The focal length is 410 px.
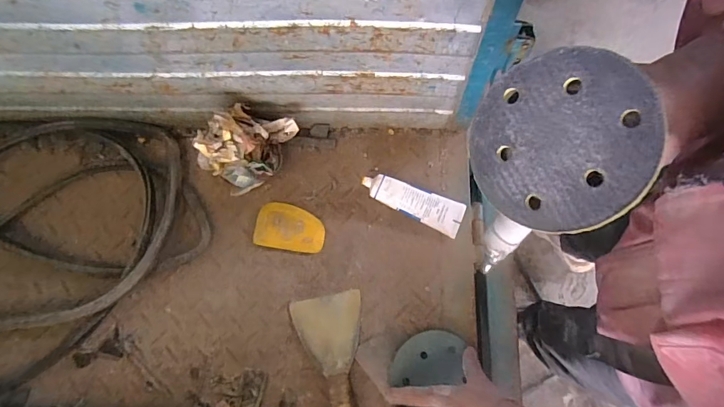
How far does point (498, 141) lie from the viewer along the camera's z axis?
29.1cm

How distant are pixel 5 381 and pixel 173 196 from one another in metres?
0.328

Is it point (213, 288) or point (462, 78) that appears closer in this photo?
point (462, 78)

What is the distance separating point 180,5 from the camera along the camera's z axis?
0.417m

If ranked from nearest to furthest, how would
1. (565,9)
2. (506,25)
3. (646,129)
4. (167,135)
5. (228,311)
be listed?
(646,129) < (506,25) < (228,311) < (167,135) < (565,9)

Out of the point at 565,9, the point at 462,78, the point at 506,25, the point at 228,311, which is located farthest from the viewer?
the point at 565,9

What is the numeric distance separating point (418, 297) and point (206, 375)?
30.1 cm

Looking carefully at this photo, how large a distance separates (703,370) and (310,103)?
0.505 metres

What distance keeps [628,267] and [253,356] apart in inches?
18.25

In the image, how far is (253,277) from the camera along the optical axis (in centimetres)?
59.1

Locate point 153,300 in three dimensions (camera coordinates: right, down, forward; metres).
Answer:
(-0.291, 0.136, 0.588)

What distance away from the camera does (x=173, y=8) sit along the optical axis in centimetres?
42.0

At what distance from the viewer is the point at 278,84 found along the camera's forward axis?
1.784 ft

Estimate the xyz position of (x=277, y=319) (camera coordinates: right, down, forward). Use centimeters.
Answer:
(-11.6, 15.9, 57.2)

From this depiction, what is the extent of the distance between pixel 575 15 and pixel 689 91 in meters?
1.523

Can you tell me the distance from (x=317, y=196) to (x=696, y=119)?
0.453 metres

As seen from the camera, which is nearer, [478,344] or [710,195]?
[710,195]

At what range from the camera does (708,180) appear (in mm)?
232

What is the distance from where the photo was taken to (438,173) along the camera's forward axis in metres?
0.620

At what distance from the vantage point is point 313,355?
21.73 inches

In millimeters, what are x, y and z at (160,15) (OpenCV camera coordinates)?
(-206, -192, 430)

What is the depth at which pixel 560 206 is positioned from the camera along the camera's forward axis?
266mm

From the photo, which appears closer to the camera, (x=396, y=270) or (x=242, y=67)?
(x=242, y=67)
